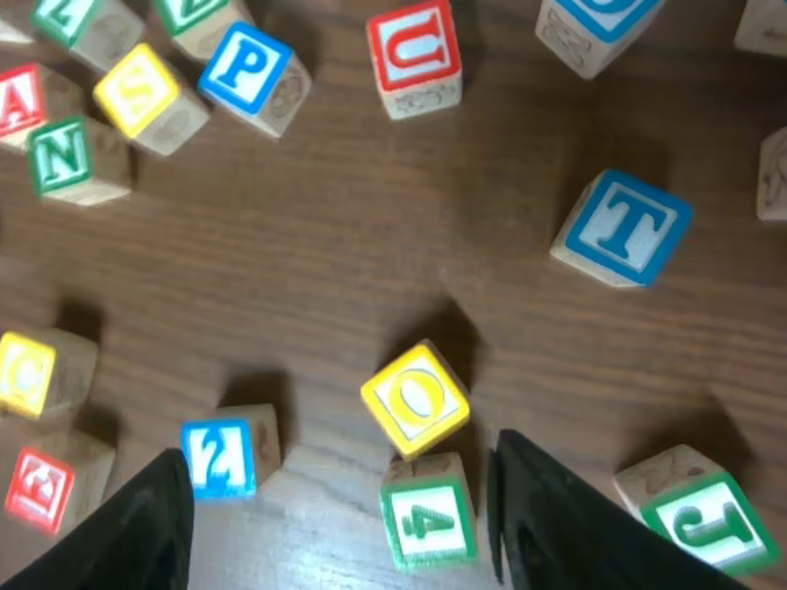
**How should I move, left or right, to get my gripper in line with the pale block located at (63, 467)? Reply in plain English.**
Left.

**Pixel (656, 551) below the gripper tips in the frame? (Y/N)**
Y.

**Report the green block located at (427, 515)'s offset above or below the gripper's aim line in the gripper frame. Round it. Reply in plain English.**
It's 3 inches down in the gripper's frame.

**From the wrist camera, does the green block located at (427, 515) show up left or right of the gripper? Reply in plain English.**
Right, judging by the image.

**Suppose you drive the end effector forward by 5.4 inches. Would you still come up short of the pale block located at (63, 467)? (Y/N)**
N

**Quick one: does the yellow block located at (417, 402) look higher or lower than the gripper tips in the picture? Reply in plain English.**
In the picture, the yellow block located at (417, 402) appears higher than the gripper tips.

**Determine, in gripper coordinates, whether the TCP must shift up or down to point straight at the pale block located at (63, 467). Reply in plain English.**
Go down.

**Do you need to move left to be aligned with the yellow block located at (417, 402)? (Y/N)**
N

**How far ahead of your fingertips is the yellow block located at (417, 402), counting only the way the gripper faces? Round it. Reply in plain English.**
Approximately 3 inches.

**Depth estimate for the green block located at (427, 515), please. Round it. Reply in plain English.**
I'd estimate 7 inches.

